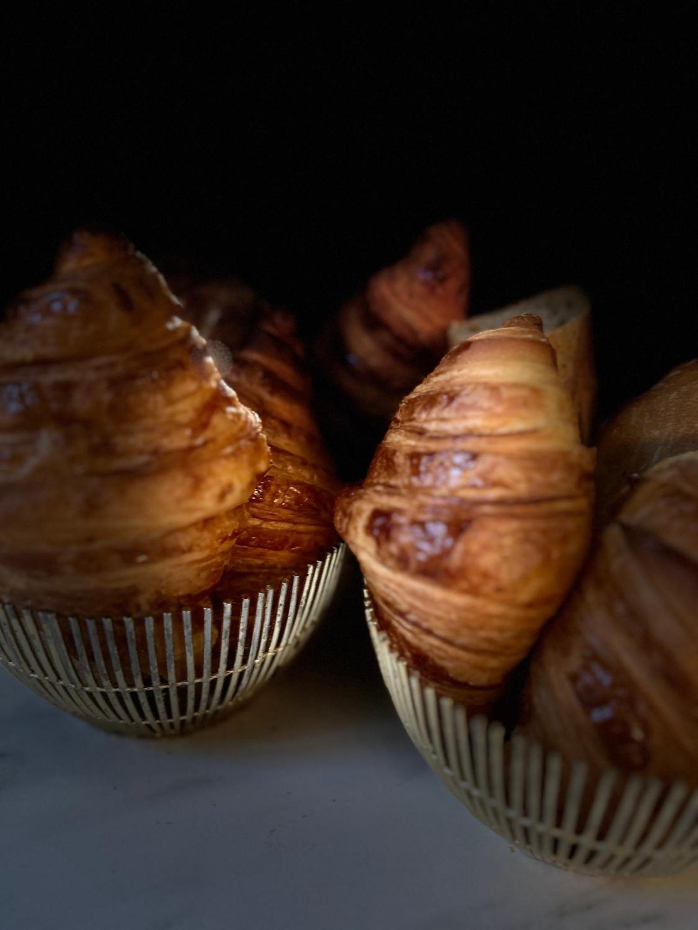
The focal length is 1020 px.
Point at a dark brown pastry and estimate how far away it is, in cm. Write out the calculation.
Position in the image: (286, 432)
Edge pixels: (242, 284), (295, 572)
Span in pixels = sqrt((295 - 242)**2 + (572 - 284)**2) = 293 px
Physical span ~ 10.5 cm
Distance = focal length * physical span / span in pixels = 1020 * 10.5 / 293 = 36.6 cm
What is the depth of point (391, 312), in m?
0.40
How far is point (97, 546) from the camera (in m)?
0.30
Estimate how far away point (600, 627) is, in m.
0.28
